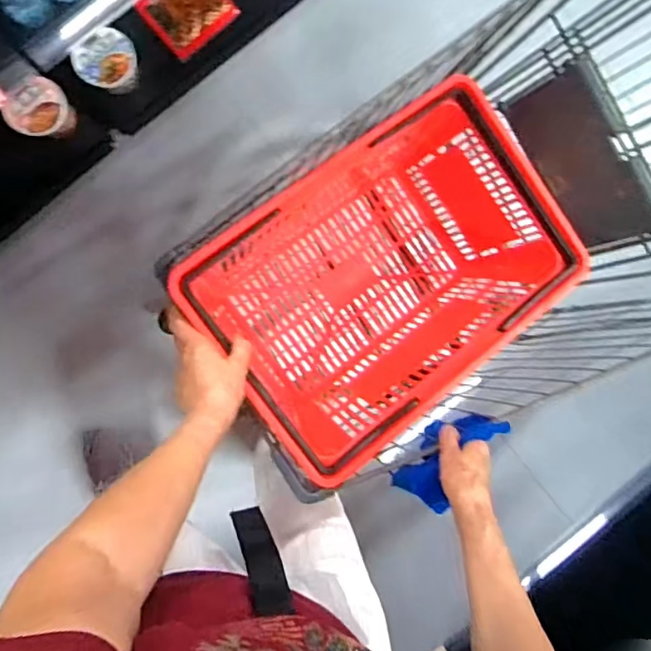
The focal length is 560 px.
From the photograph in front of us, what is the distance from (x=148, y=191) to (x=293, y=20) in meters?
0.54

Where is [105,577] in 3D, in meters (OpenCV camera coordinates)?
(-0.144, 0.164, 0.380)

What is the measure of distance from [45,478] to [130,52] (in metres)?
1.06

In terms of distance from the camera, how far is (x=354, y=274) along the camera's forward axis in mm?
959

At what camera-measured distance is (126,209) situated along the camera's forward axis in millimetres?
1342

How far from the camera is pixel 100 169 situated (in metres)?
1.28

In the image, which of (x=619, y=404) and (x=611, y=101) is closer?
(x=611, y=101)

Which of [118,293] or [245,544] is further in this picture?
[118,293]

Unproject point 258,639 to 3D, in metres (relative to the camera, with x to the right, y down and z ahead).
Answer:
(-0.042, 0.196, 0.365)

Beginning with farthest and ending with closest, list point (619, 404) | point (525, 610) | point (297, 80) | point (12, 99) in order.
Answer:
point (619, 404)
point (297, 80)
point (12, 99)
point (525, 610)

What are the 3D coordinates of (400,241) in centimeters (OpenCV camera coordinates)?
(13.3, -14.9, 97.4)

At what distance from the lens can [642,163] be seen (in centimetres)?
72.5

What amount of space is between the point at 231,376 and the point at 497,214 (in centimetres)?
47.0

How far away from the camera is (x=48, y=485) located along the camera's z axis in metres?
1.46

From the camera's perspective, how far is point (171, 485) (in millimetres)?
486

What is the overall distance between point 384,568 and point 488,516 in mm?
1089

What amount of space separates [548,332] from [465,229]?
0.22 meters

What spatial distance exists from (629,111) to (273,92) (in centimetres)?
89.2

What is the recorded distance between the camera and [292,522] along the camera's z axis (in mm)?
794

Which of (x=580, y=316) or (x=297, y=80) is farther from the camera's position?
(x=297, y=80)

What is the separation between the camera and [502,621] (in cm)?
52.3

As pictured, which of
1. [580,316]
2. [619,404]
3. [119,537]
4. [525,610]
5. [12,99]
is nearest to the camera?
[119,537]

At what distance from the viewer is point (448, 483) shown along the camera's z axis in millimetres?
625
